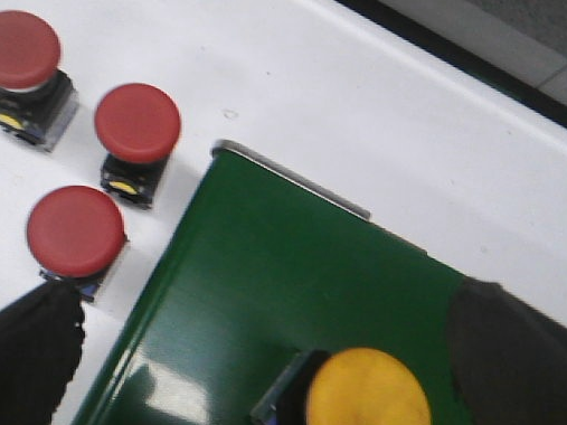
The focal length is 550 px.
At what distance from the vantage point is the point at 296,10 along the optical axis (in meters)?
0.369

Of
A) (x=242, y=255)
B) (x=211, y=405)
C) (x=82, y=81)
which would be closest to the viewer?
(x=211, y=405)

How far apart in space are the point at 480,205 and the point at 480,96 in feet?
0.267

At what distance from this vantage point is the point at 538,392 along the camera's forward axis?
8.0cm

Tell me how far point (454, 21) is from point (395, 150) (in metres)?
0.096

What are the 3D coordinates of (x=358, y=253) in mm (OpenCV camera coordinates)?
(35, 19, 255)

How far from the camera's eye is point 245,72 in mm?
346

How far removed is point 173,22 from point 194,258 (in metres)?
0.180

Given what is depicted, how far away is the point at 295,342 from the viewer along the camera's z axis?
0.777 ft

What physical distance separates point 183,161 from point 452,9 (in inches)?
7.87

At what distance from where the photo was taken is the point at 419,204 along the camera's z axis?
13.72 inches

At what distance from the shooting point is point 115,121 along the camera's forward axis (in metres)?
0.239

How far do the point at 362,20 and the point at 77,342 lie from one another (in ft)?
1.091

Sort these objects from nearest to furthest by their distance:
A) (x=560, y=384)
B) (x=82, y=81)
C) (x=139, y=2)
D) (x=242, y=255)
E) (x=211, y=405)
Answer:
1. (x=560, y=384)
2. (x=211, y=405)
3. (x=242, y=255)
4. (x=82, y=81)
5. (x=139, y=2)

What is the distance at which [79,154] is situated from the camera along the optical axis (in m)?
0.306

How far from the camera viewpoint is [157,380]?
21.9cm

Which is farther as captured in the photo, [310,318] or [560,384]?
[310,318]

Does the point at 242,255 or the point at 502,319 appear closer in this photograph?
the point at 502,319

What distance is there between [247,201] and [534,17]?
21.0 centimetres

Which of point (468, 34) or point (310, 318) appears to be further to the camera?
point (468, 34)

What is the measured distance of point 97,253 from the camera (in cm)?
22.2

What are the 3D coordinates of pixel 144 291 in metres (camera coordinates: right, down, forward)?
(-0.059, 0.033, 0.234)

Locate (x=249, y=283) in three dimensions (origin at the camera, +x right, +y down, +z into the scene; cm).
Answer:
(-1.5, 3.1, 23.9)
